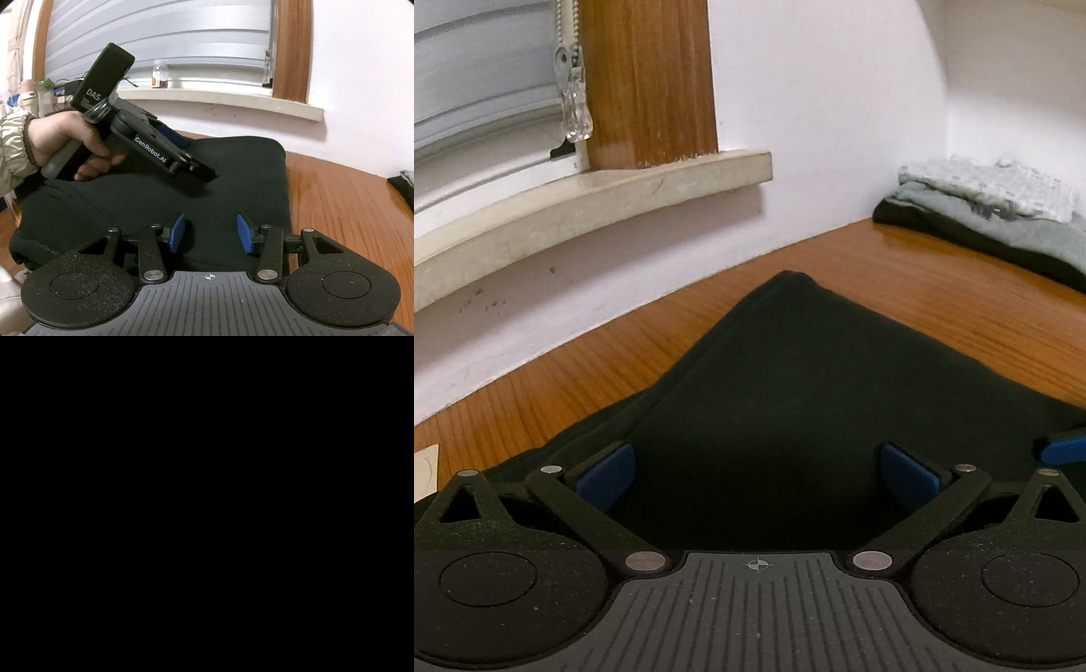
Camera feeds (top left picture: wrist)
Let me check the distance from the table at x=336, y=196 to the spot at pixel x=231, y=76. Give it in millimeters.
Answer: That's roughly 430 millimetres.
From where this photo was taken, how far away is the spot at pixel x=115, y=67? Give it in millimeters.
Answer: The spot at pixel x=115, y=67 sits about 146 millimetres away.
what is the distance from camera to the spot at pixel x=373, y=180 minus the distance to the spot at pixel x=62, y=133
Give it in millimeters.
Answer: It's 148 millimetres farther away.
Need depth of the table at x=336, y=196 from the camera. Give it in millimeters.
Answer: It's 240 millimetres away.
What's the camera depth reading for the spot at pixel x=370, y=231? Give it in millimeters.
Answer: Roughly 161 millimetres.
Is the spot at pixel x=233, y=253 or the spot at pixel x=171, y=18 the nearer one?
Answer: The spot at pixel x=233, y=253, I think.
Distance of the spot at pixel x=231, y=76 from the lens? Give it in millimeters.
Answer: About 502 millimetres from the camera.
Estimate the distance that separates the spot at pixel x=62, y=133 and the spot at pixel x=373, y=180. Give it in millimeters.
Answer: roughly 543 millimetres
